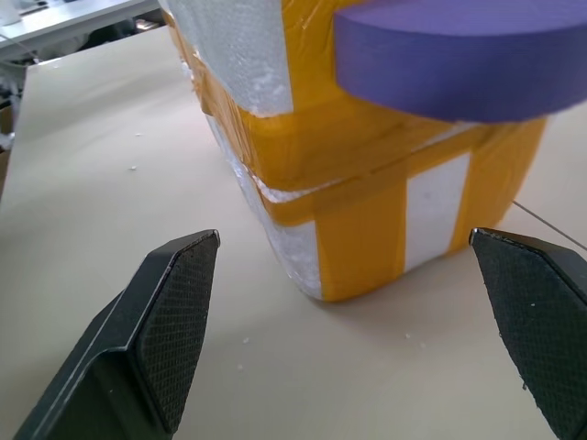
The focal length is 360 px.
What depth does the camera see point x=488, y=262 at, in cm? Point x=488, y=262 sits about 9.4 cm away.
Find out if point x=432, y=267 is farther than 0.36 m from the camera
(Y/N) N.
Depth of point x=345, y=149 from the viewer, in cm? Estimated at 14.0 cm.
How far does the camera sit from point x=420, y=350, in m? Approximately 0.201 m.
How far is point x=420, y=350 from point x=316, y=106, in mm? Close to 151 mm.
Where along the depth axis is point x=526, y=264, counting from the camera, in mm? 78 mm, roughly.
